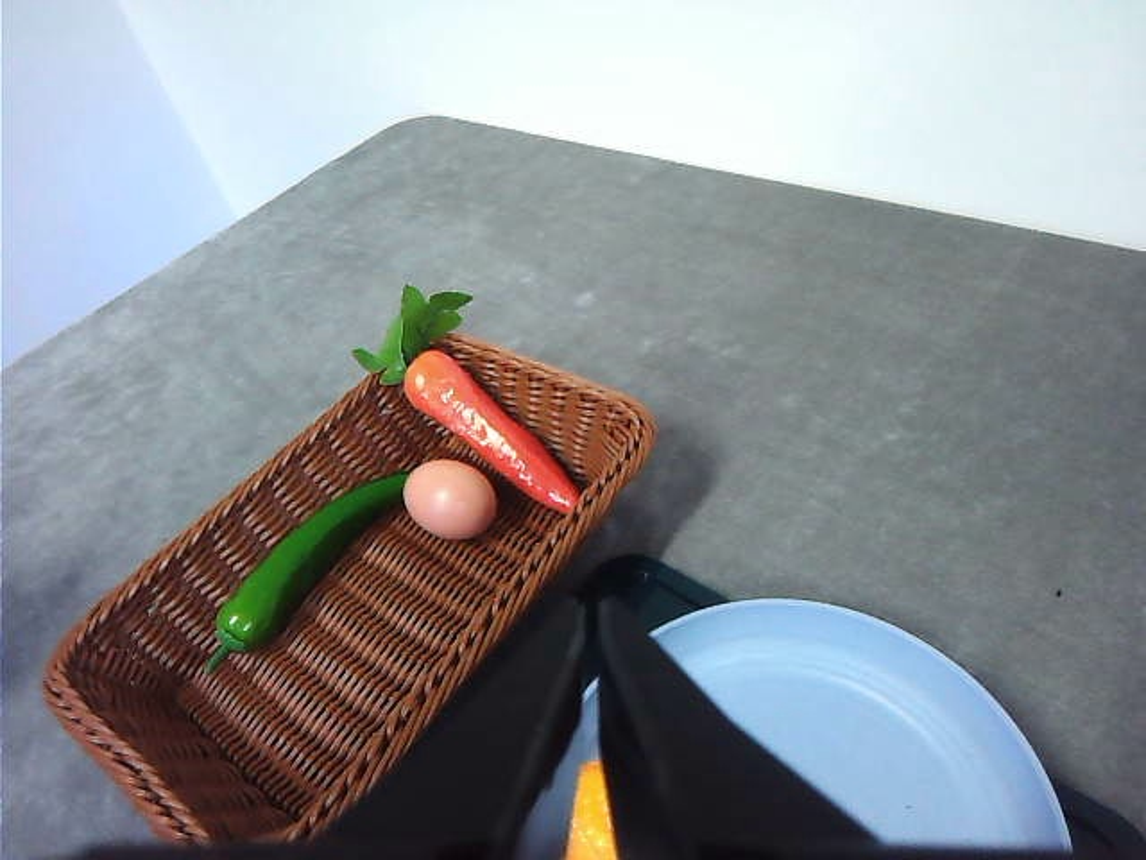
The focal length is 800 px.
Prompt: In camera-relative terms, what left/right, up/down and forward/back movement carries the red carrot at (487,429) to the position of the long green pepper at (301,561)?
Response: 98 mm to the left, then 72 mm down, then 26 mm back.

Prompt: If the gripper fingers can only open to 40 mm, is the small pinkish egg too wide to fit between them? Return a boolean.
Response: True

Prompt: how far and which way, in camera directions (left/right, up/down, forward/back), is the red carrot at (487,429) from the small pinkish egg at (450,500)?
Response: 17 mm to the right, then 39 mm up, then 28 mm forward.

